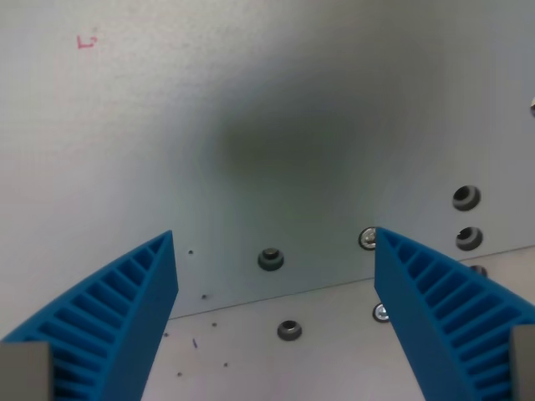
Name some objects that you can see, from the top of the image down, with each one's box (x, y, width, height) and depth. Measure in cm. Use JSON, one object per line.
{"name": "black rubber grommet", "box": [452, 185, 30, 26], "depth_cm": 33.9}
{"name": "silver metal screw", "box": [359, 227, 17, 24], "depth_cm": 35.0}
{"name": "black rubber grommet", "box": [456, 227, 27, 24], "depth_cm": 35.2}
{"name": "black rubber grommet", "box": [257, 248, 27, 24], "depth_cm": 35.4}
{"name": "black rubber grommet", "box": [470, 265, 18, 12], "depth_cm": 36.3}
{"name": "black rubber grommet", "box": [277, 320, 26, 22], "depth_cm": 37.8}

